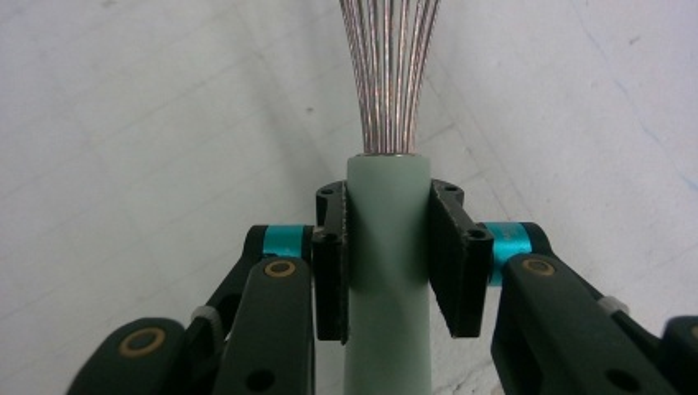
the spot at column 527, row 165 distance from viewpoint ... 12 cm.
depth of the spot at column 665, row 175 ... 12 cm.
the spot at column 527, row 165 to the spot at column 488, row 27 dist ... 5 cm.
distance from the spot at column 91, row 71 to the spot at column 244, row 20 ... 6 cm.
sensor-to-spot at column 91, row 71 distance ... 13 cm.
the spot at column 488, row 27 depth value ... 12 cm.
